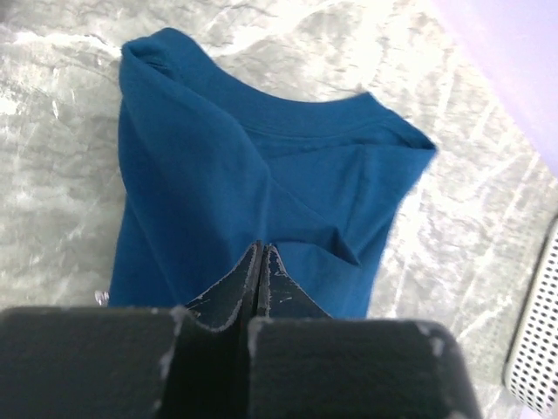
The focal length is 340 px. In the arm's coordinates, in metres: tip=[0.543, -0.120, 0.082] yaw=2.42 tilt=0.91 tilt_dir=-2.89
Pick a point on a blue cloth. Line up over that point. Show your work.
Blue cloth: at (229, 166)
Spot straight below the gripper: (222, 234)
Offset right in the picture: about 0.007 m
Offset up in the picture: about 0.036 m
Picture right, in the arm's axes = (cos(yaw), sin(yaw)) = (cos(2.42), sin(2.42)) = (-0.751, 0.661)
Picture up, in the arm's axes = (-sin(yaw), cos(yaw)) = (-0.661, -0.751)
Move = offset right * picture right + offset up * picture up = 0.007 * (-0.751, 0.661) + 0.036 * (-0.661, -0.751) = (-0.029, -0.022) m
Goal = tip + move = (0.543, -0.120) + (-0.029, -0.022) = (0.514, -0.142) m
Distance to move = sqrt((-0.029)^2 + (-0.022)^2) = 0.036 m
Already lined up (within 0.02 m)? 0.036 >= 0.02, so no
